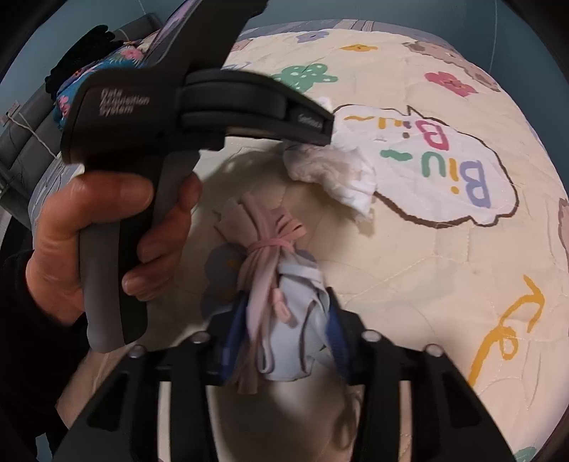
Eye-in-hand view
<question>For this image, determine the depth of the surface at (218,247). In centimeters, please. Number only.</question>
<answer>15.3</answer>
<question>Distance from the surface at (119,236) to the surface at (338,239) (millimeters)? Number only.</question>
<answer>121</answer>
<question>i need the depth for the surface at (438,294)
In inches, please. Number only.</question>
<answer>3.9</answer>
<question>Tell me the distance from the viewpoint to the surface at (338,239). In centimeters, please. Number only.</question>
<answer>13.3</answer>
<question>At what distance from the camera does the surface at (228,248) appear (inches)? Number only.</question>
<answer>5.9</answer>
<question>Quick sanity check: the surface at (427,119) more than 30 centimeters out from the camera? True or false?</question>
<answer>false</answer>
